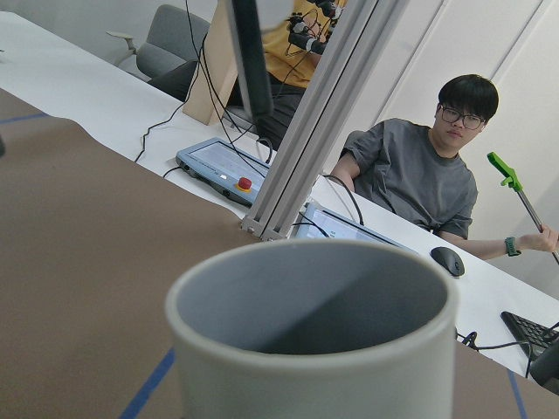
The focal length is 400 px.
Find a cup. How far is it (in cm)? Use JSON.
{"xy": [298, 327], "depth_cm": 15.7}
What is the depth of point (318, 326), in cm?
15.7
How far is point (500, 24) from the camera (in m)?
2.05
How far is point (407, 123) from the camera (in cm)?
151.2
